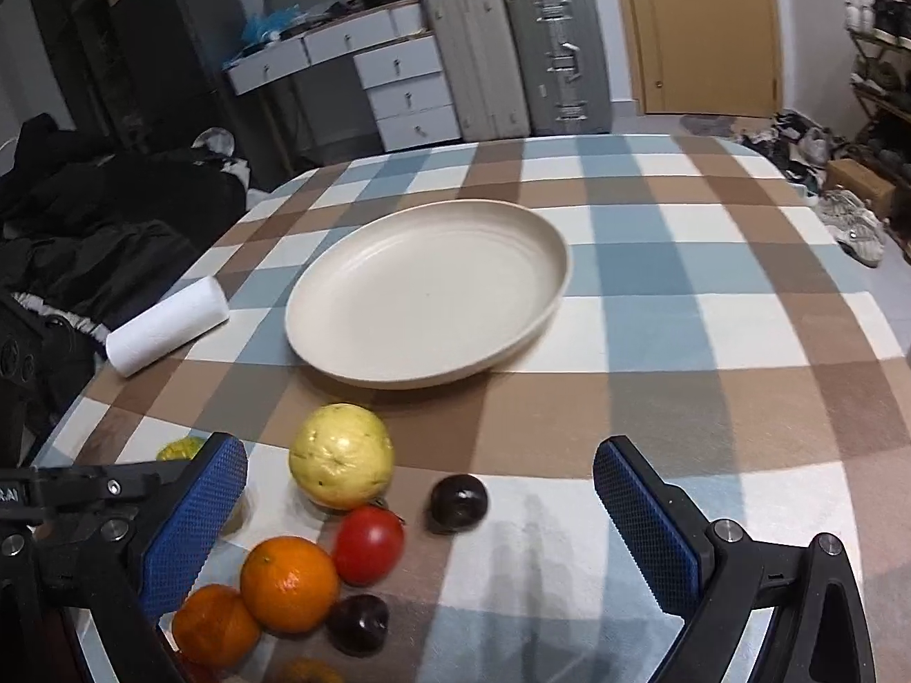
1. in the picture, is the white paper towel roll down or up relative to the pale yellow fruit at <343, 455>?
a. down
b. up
b
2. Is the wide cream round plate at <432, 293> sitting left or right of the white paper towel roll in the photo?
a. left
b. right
b
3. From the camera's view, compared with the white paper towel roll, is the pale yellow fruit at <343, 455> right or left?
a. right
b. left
a
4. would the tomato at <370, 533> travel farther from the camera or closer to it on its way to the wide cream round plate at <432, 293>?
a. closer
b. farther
b
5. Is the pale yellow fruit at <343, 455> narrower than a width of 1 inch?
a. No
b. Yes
a
